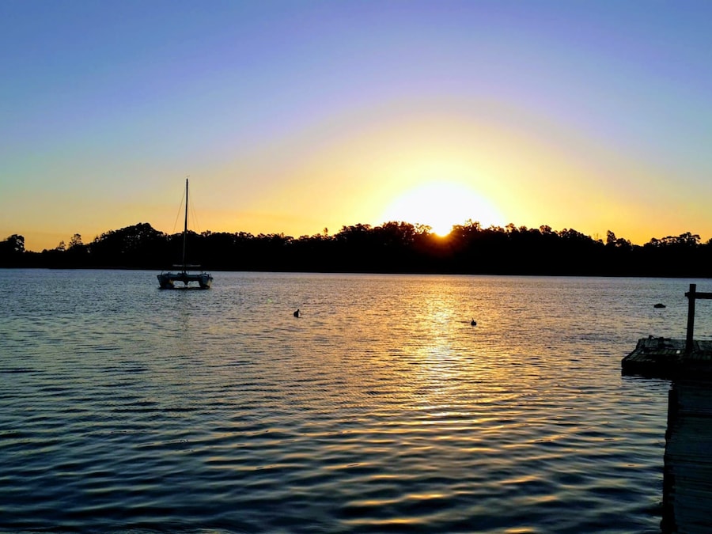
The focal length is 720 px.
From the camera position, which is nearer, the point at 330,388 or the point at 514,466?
the point at 514,466

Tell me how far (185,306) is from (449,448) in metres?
65.3

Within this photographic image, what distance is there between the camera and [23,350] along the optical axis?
34.6 meters

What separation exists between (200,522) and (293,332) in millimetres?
36748

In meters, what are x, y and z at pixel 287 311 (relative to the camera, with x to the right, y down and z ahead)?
(-6.97, 4.53, 72.86)

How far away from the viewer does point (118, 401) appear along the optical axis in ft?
71.9

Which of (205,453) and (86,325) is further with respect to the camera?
(86,325)

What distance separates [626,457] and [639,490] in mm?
2590

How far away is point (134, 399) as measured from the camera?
73.7 ft

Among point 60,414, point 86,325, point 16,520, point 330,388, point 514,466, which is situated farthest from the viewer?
point 86,325

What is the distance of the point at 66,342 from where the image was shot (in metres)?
38.5

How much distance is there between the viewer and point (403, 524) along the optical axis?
38.4 feet

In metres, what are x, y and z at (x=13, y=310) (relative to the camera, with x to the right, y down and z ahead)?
(-30.75, 3.92, 64.24)

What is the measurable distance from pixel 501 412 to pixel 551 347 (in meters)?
21.7

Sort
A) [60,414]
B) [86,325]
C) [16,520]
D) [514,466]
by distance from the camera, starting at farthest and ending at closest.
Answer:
[86,325]
[60,414]
[514,466]
[16,520]

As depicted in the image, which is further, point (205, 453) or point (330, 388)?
point (330, 388)

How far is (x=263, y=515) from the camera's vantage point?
1200 cm

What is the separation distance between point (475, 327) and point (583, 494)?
145ft

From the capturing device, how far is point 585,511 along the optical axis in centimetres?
1249

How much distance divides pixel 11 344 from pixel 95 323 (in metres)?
15.0

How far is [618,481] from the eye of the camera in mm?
14362

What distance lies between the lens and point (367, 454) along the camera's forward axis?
1602 centimetres

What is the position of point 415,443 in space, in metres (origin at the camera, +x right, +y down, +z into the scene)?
(1.44, 4.24, 17.21)
